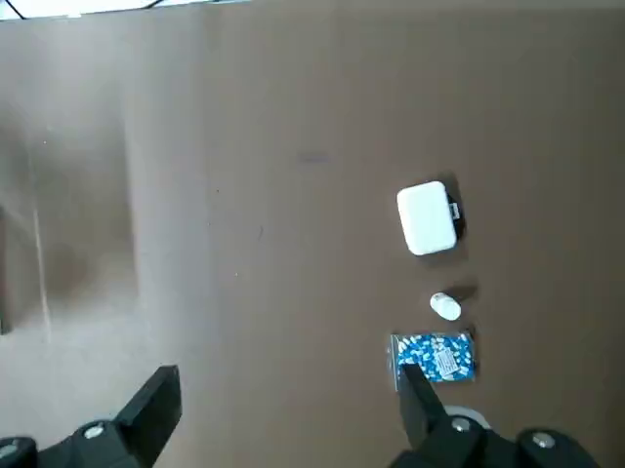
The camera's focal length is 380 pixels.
From where the picture was taken, pixel <386, 394> is about 64.0 centimetres away.
The depth at pixel <344, 25> is 60.7 centimetres.
Along the camera's viewing axis, pixel <330, 226> is 62.5 centimetres out.
From the viewpoint of this photo, pixel <86, 276> is 63.5 centimetres away.
Along the camera's viewing axis, pixel <508, 62> is 60.7 centimetres out.
Pixel <315, 413> is at a depth of 64.4 centimetres.
From pixel <86, 276> to pixel <344, 25> it is 59.7 centimetres.
From the viewpoint of this photo, pixel <205, 130> is 61.8 centimetres away.
